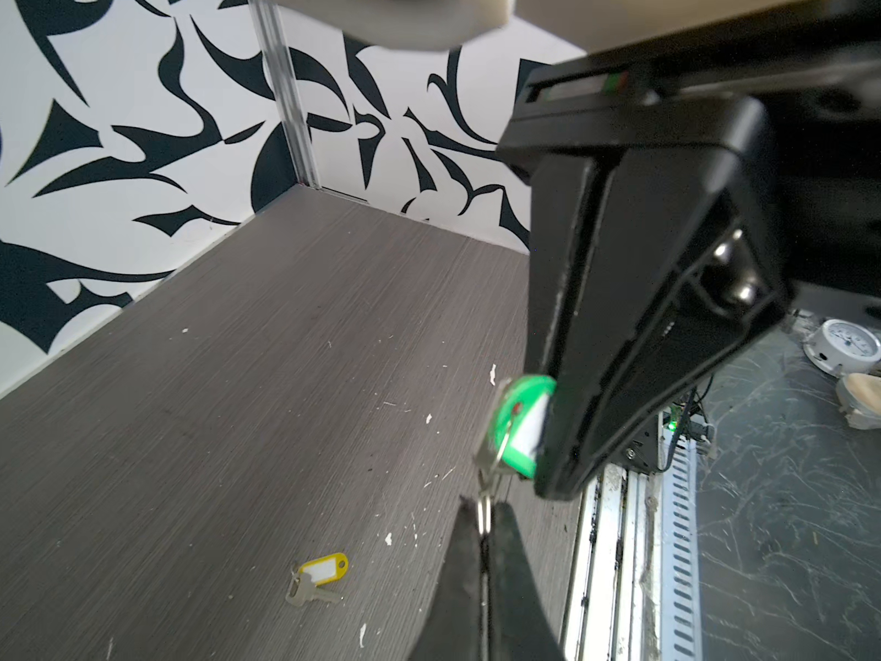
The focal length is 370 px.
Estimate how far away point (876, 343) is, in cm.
57.0
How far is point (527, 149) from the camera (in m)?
0.10
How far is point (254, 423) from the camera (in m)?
0.46
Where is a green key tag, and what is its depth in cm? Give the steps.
Pixel: (518, 418)
Endpoints: (508, 465), (529, 375)
Size in the image = sqrt((529 - 508)^2 + (465 - 375)^2) = 92 px
Actual size: about 2.2 cm
Depth = focal length * actual size / size in the image = 370 * 2.2 / 92 = 8.8 cm
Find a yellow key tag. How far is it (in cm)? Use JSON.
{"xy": [327, 568], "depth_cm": 37.1}
